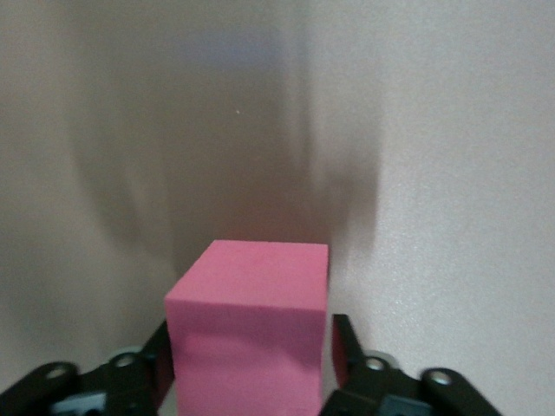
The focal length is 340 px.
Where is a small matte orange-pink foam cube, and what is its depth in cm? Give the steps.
Position in the image: (245, 312)
Edges: (168, 328), (324, 328)
Size in the image = 324 - 168 = 156 px
Real size ≈ 5.8 cm
Distance from the camera = focal length * real size / size in the image = 340 * 5.8 / 156 = 12.6 cm
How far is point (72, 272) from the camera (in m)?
0.20
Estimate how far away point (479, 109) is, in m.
0.14
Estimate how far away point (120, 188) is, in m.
0.17
